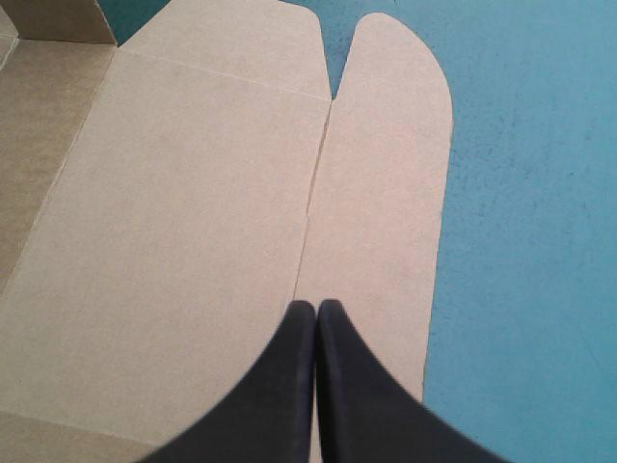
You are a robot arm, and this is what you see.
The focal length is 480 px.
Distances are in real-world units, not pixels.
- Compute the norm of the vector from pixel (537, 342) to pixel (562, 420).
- about 4.9 centimetres
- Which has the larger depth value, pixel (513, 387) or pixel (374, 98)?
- pixel (374, 98)
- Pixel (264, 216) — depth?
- about 32.8 centimetres
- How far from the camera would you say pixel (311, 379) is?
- about 9.5 centimetres
